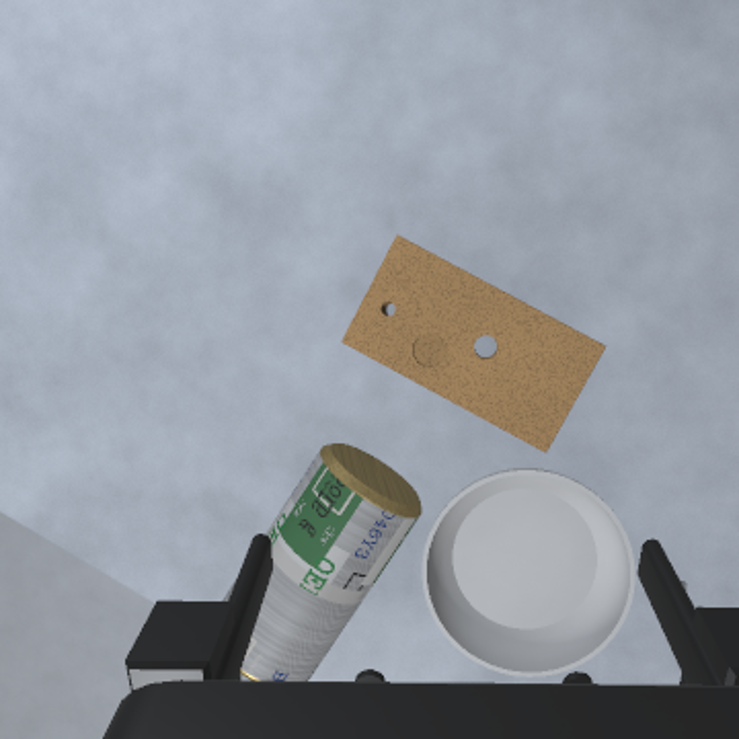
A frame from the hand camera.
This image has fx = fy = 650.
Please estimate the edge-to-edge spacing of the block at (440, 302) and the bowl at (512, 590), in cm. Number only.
0.9
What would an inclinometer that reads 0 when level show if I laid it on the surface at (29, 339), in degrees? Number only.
0
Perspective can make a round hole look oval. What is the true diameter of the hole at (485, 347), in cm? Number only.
1.3
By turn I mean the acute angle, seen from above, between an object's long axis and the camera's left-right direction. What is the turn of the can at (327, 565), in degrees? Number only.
57
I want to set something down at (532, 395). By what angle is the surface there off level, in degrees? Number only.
0
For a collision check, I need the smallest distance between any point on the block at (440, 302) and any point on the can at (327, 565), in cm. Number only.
5.1
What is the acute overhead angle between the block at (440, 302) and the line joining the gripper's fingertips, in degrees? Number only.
27
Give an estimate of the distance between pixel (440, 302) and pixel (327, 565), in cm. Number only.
15.2
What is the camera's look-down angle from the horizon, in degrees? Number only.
80
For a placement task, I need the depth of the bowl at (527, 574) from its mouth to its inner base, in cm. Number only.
2.4
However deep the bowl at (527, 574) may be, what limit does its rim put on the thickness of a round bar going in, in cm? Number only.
11.1
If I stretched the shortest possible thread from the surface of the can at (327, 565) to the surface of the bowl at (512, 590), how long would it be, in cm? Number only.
0.9
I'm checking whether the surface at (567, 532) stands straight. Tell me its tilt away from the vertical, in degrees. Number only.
90
